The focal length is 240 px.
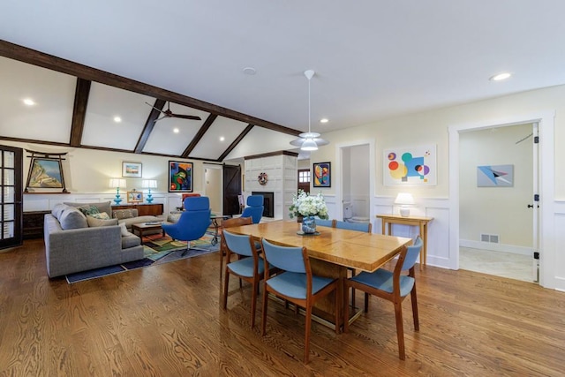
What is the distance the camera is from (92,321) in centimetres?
219

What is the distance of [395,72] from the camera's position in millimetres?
2633

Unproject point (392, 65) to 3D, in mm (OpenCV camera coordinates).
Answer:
(1146, -1280, 2486)

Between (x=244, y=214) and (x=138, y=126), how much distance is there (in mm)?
4121

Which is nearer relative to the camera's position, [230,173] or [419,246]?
[419,246]

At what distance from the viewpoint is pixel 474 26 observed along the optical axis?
1.88 meters

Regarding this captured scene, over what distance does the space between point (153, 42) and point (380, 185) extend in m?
3.95

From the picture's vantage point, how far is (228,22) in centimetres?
187

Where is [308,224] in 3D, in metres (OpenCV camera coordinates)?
(0.27, 0.38, 2.47)

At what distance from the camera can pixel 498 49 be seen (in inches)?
85.9

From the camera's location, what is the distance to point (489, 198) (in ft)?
14.7

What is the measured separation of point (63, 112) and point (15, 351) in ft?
18.2

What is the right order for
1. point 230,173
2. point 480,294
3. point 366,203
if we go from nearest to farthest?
point 480,294 < point 366,203 < point 230,173

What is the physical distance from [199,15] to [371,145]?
3610 millimetres

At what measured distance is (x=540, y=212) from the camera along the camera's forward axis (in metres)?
3.05

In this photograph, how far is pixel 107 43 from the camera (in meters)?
2.14

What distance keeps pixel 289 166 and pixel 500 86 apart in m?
4.99

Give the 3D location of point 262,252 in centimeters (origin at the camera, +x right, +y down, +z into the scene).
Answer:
(-18, 57, 212)

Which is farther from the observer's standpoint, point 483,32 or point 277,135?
point 277,135

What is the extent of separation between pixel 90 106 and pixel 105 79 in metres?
3.72

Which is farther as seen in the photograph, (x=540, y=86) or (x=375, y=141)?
(x=375, y=141)

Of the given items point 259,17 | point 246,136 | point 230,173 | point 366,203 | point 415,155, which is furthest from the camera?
point 230,173

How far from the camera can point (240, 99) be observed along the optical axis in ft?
11.4
